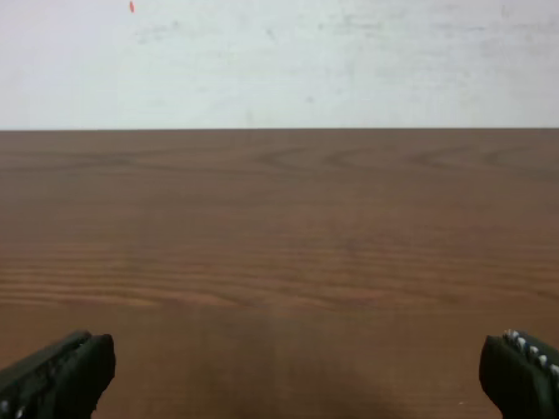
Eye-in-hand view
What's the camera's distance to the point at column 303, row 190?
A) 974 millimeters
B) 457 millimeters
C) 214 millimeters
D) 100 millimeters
B)
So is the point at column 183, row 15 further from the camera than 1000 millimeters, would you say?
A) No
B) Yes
A)
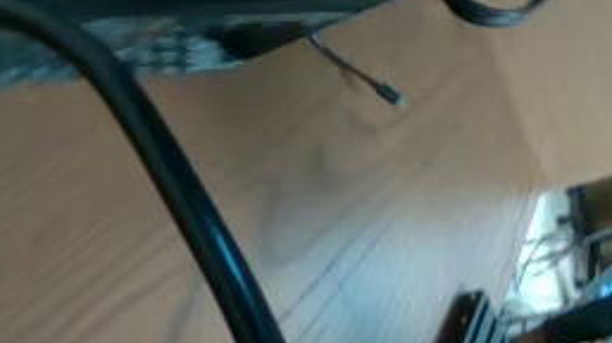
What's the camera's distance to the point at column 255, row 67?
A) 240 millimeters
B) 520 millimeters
B)
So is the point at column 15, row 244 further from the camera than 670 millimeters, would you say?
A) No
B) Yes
A)
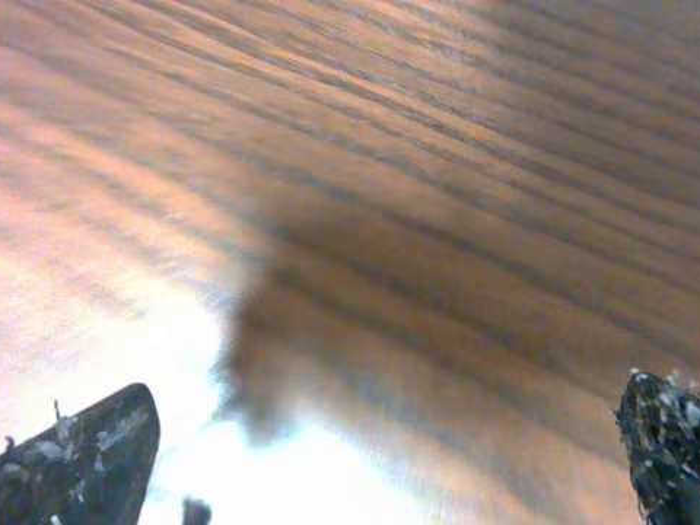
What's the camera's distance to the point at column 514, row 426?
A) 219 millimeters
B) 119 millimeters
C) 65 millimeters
B)
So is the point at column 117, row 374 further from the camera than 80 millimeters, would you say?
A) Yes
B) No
A)
